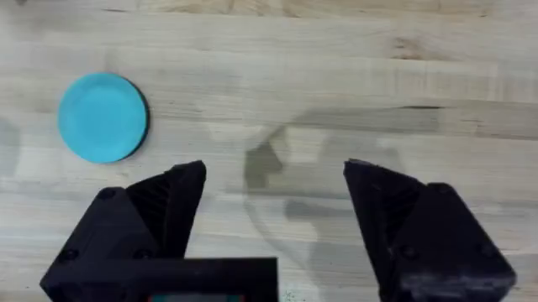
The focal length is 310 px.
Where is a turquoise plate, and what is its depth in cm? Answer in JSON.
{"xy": [103, 116], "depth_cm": 39.4}
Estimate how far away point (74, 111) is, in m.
0.394
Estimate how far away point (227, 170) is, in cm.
39.3
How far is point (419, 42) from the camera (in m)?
0.374
